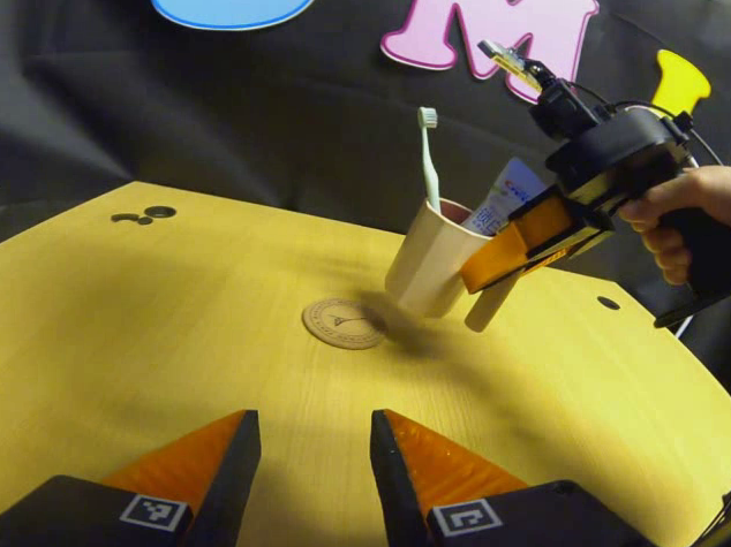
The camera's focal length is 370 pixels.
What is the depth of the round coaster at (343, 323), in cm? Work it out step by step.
Physical size ~ 9.1 cm
Edges: (302, 313), (384, 334)
Size in pixels = sqrt((384 - 302)**2 + (334 - 313)**2) = 85 px
Distance = focal length * physical size / size in pixels = 370 * 9.1 / 85 = 39.6 cm
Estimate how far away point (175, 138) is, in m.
0.59
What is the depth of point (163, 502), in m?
0.07
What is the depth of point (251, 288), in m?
0.41
